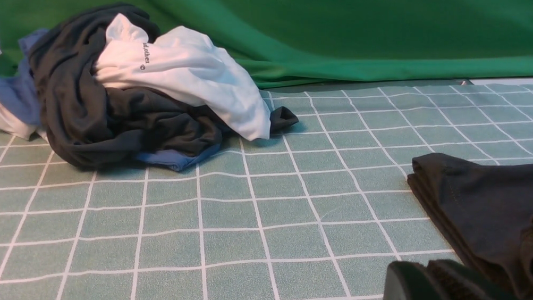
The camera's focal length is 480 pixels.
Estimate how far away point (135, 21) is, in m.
0.504
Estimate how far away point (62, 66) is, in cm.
44.7
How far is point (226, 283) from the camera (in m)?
0.328
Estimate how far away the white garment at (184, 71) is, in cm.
46.0
